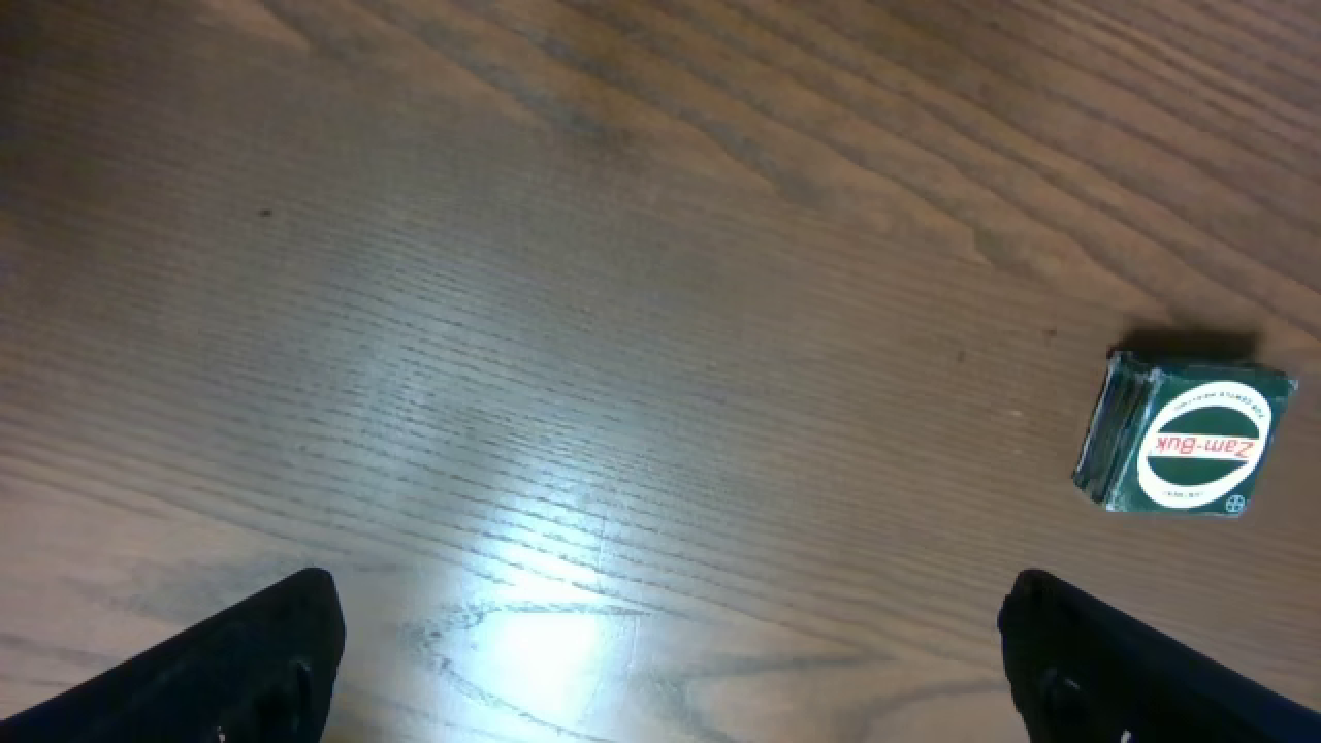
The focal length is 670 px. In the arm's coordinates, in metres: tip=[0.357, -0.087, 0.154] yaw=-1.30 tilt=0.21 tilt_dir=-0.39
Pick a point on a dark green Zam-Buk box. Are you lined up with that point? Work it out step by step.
Dark green Zam-Buk box: at (1185, 420)
Going straight down, the gripper lands at: (606, 337)
Gap right in the picture: about 0.222 m
Gap up in the picture: about -0.030 m
Picture right, in the arm's axes = (cos(yaw), sin(yaw)) = (cos(-1.30), sin(-1.30)) = (0.267, -0.964)
Picture up, in the arm's axes = (-sin(yaw), cos(yaw)) = (0.964, 0.267)
Move = gap right * picture right + gap up * picture up = 0.222 * (0.267, -0.964) + (-0.030) * (0.964, 0.267) = (0.030, -0.222) m
New position = tip + move = (0.357, -0.087) + (0.030, -0.222) = (0.387, -0.309) m
Distance to move = sqrt(0.030^2 + (-0.222)^2) = 0.224 m
Lined up (within 0.02 m)? 0.224 >= 0.02, so no
